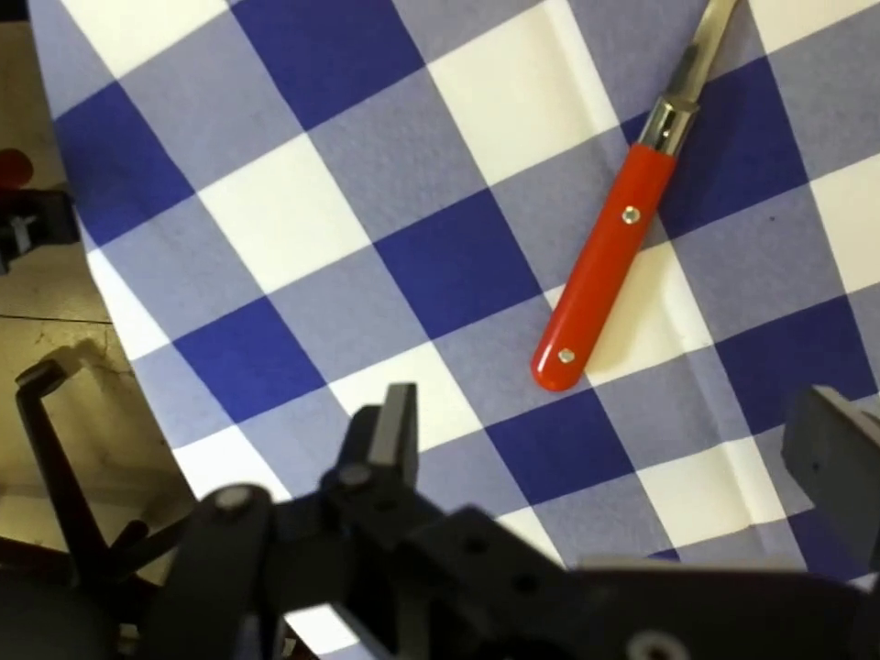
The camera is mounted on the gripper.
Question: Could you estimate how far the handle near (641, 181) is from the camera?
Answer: 20.4 cm, roughly.

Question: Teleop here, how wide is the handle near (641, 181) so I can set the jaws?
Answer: 1.6 cm, roughly.

